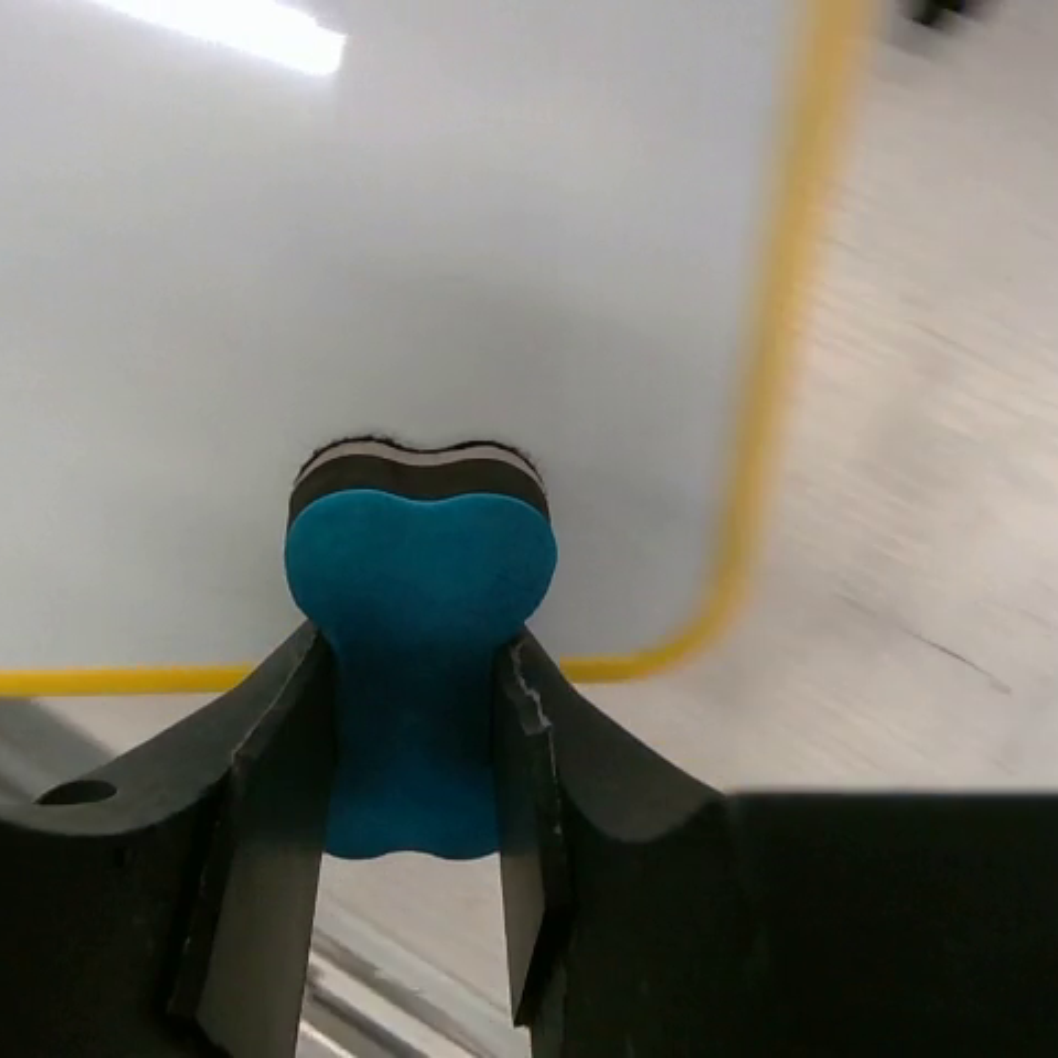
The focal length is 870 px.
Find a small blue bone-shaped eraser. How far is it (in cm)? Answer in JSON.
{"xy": [417, 662], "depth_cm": 12.6}
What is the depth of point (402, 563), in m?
0.121
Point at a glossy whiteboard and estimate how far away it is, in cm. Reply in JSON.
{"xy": [190, 287], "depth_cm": 24.3}
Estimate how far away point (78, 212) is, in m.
0.248
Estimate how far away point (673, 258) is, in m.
0.209
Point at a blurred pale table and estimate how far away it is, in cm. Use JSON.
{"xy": [984, 508], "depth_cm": 20.1}
